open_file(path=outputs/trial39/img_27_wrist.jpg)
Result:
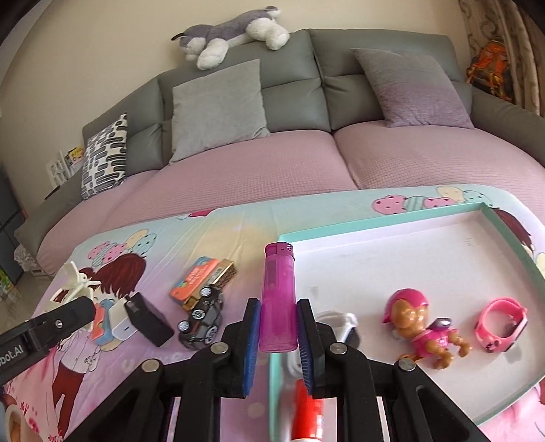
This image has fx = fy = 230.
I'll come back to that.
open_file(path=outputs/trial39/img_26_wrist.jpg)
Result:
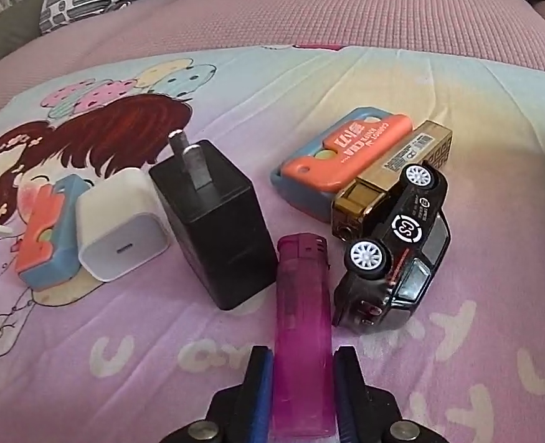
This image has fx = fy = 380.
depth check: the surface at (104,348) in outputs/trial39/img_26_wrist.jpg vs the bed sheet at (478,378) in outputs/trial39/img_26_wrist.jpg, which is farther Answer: surface at (104,348) in outputs/trial39/img_26_wrist.jpg
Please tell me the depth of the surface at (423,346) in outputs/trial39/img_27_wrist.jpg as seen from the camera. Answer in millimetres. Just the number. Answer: 122
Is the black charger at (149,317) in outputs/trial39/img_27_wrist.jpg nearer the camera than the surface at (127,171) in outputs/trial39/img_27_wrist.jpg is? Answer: yes
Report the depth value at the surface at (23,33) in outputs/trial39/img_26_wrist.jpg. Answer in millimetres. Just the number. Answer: 1032
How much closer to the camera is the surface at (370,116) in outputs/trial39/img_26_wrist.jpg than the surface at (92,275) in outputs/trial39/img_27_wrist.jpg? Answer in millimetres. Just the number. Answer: 139
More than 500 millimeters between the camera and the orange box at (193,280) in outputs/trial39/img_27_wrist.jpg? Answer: no
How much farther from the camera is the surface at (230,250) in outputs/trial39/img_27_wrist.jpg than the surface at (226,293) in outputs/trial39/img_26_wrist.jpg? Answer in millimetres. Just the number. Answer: 165
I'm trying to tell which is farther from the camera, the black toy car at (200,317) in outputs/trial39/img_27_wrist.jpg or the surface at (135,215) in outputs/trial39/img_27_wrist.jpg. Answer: surface at (135,215) in outputs/trial39/img_27_wrist.jpg
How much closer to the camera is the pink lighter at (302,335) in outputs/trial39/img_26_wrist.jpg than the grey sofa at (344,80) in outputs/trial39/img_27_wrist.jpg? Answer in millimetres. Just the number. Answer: 662
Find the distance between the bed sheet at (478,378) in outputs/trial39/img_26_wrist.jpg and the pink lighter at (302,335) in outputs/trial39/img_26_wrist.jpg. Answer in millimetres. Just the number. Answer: 62
